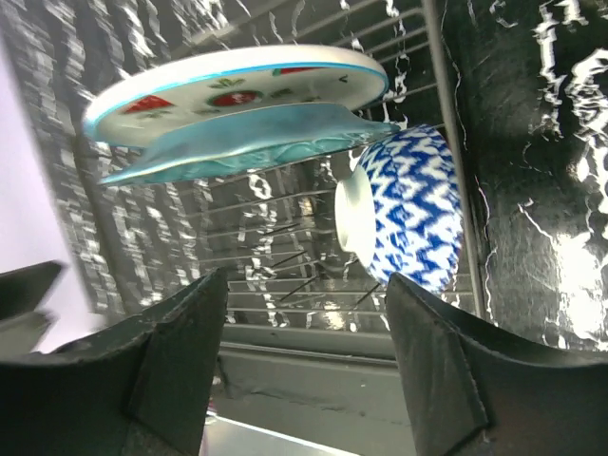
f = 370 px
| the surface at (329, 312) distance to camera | 0.419 metres |
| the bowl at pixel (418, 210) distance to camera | 0.208 metres |
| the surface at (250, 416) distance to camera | 0.546 metres |
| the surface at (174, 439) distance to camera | 0.094 metres |
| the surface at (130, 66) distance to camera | 0.497 metres |
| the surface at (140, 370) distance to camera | 0.075 metres |
